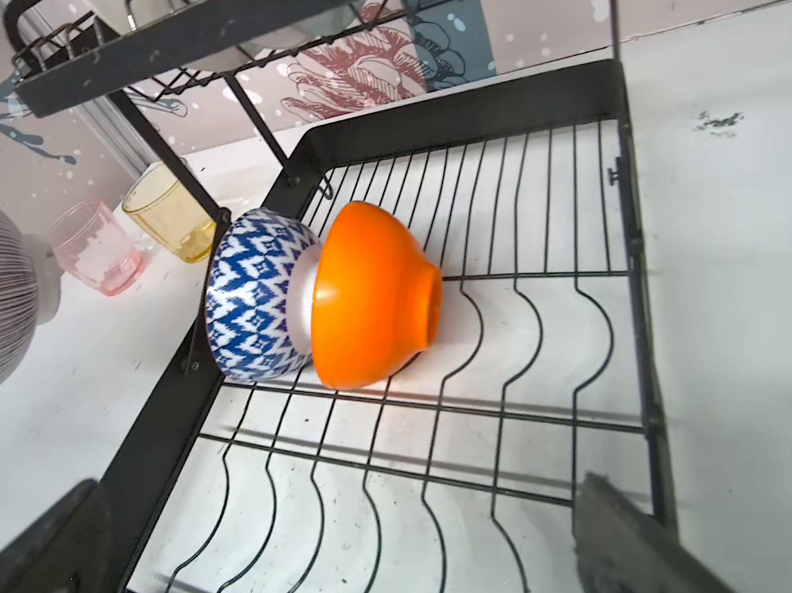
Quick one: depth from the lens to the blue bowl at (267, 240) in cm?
29.9

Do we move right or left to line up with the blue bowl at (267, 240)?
left

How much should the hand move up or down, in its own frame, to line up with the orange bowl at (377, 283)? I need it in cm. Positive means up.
-5.0

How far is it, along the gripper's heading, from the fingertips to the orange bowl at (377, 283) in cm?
15.3

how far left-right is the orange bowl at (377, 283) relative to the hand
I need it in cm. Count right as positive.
2.2

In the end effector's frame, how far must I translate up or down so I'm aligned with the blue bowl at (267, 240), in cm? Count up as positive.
-5.1

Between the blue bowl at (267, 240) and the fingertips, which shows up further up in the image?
the blue bowl at (267, 240)

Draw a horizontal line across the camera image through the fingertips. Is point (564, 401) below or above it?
above

